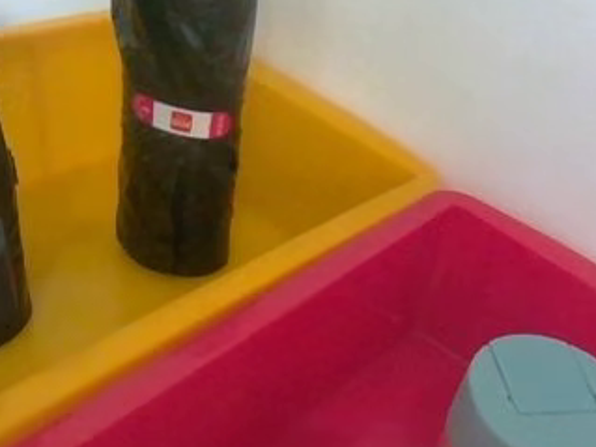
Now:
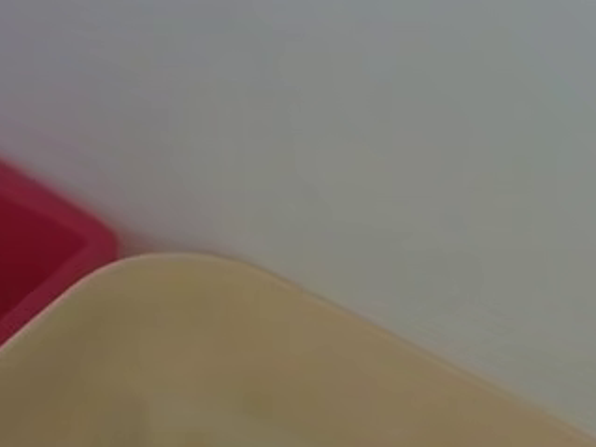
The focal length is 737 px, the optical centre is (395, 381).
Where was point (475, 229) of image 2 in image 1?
out of view
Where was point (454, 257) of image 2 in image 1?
out of view
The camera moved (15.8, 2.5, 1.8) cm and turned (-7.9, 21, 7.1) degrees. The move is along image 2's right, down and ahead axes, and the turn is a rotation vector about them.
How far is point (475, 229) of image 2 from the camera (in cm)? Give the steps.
Same point in image 1: out of view, so can't triangulate
Depth by eye ≈ 24.2 cm
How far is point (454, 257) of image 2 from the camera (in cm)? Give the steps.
Same point in image 1: out of view, so can't triangulate
Depth by eye ≈ 25.1 cm
